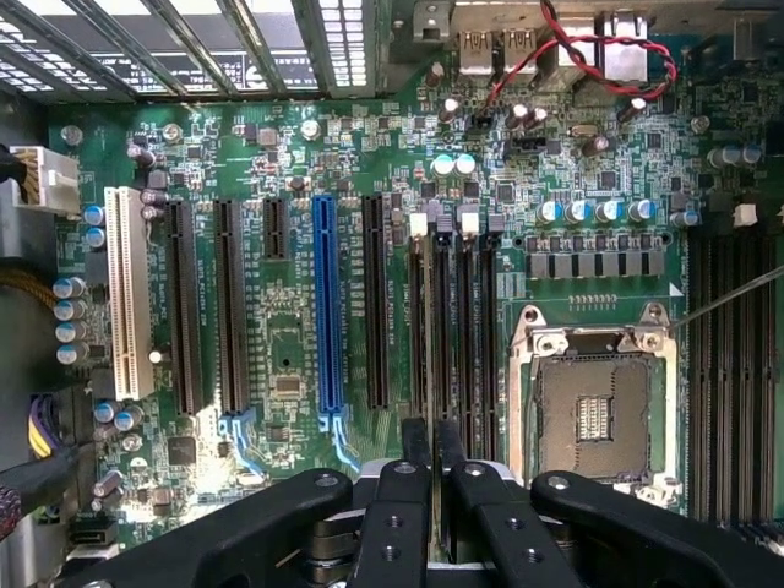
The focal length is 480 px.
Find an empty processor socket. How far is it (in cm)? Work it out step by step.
Pixel: (595, 417)
Opposite edges: (539, 417), (647, 417)
Span in the image = 647 - 539 = 108 px
Physical span ≈ 5.0 cm
Distance = focal length * physical span / span in the image = 480 * 5.0 / 108 = 22.2 cm
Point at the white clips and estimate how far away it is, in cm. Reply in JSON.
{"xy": [422, 223], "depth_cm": 19.3}
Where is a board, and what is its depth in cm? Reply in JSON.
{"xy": [281, 355], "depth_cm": 21.2}
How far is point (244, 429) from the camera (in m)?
0.204
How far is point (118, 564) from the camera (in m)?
0.073
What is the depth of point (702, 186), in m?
0.213
